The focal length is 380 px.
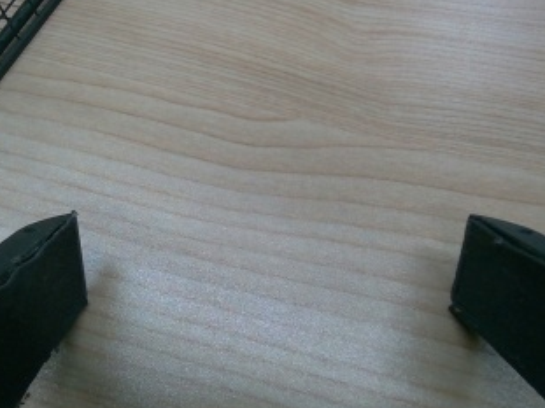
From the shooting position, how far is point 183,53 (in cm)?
13.1

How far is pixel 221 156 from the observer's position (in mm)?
113

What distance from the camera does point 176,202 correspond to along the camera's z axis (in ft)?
0.346

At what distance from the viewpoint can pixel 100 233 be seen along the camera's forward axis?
0.099 metres

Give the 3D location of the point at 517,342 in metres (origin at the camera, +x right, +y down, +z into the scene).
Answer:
(0.045, 0.026, 0.075)

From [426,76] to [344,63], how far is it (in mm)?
28

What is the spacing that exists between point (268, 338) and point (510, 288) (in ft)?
0.166

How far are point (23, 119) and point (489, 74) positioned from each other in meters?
0.156

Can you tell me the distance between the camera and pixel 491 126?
0.128 metres

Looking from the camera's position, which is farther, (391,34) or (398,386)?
(391,34)

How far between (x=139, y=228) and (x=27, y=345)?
0.043 meters

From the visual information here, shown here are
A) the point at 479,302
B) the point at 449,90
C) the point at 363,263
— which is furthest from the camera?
the point at 449,90

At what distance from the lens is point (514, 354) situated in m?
0.075

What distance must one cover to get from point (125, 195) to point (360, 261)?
0.067 m

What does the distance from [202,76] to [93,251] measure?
6.8cm

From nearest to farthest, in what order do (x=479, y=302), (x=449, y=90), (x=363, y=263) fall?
1. (x=479, y=302)
2. (x=363, y=263)
3. (x=449, y=90)

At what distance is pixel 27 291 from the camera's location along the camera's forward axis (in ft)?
0.202

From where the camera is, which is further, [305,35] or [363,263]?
[305,35]

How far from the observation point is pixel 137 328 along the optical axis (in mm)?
89

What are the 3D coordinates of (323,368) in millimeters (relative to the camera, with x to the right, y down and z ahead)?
(12, 38, 90)

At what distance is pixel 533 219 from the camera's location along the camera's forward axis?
4.47 inches

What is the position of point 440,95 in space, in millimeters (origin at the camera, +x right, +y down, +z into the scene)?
(55, -36, 132)

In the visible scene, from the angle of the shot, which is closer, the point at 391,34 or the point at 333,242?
the point at 333,242
